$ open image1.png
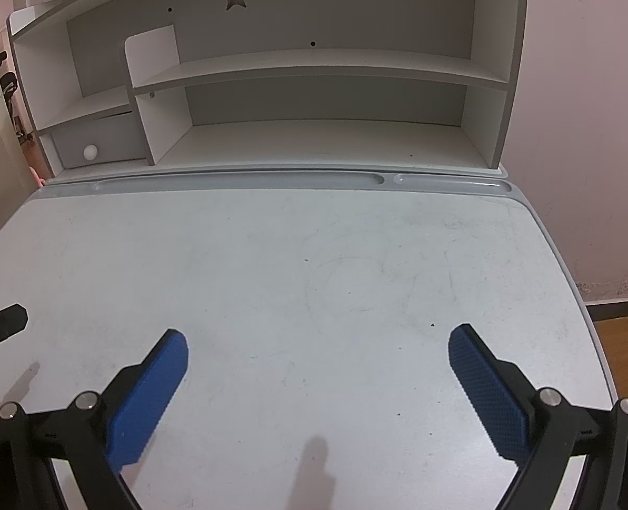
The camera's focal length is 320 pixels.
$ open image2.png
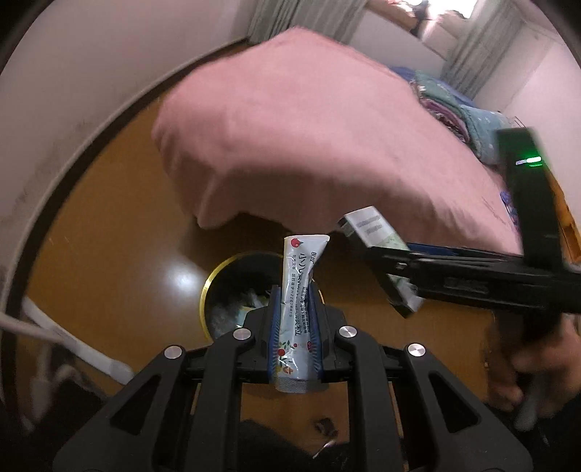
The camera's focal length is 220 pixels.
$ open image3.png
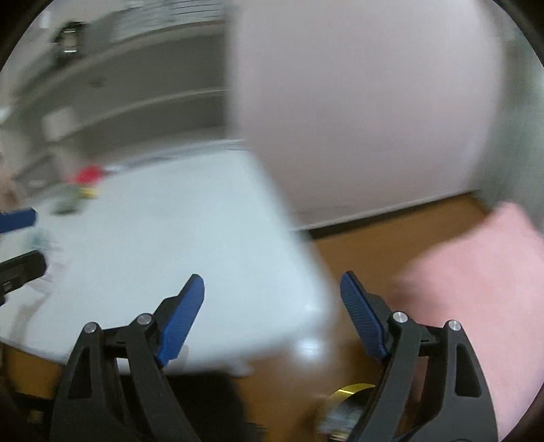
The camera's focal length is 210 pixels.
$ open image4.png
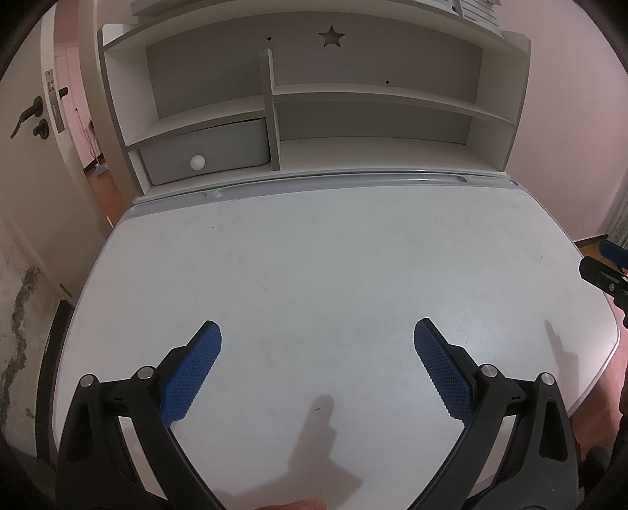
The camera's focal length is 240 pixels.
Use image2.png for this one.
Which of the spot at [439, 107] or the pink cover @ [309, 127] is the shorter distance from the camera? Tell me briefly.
The pink cover @ [309, 127], it seems.
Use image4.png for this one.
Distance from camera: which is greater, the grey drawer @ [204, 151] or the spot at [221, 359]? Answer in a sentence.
I think the grey drawer @ [204, 151].
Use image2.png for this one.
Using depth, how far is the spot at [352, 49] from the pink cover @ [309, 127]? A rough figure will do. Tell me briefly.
roughly 1671 mm
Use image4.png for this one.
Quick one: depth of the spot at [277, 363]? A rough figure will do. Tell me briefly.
175 mm or so.
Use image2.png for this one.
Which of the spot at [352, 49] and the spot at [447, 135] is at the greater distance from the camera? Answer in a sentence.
The spot at [352, 49] is more distant.
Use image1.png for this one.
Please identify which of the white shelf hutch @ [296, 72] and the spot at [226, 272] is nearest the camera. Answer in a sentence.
The spot at [226, 272] sits closer.
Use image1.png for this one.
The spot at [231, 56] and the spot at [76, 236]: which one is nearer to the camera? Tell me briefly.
Should be the spot at [76, 236].
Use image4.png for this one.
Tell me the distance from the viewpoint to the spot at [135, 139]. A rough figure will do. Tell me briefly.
Around 295 mm.
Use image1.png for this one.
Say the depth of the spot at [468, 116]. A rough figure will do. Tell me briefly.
443 mm, roughly.
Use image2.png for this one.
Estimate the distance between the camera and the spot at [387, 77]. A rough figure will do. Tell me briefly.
Roughly 1286 mm.
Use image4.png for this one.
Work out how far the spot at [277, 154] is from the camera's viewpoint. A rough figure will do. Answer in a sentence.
It's 356 mm away.
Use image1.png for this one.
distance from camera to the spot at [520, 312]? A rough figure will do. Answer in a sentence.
It's about 227 mm away.
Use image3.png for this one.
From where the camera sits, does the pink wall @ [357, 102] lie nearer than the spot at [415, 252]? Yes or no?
Yes.
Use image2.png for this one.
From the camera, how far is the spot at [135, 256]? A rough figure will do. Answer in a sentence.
I'd say 530 mm.
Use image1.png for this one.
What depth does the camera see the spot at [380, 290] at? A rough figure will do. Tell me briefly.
Around 257 mm.
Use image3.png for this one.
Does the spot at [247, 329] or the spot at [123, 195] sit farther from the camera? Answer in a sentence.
The farther one is the spot at [123, 195].
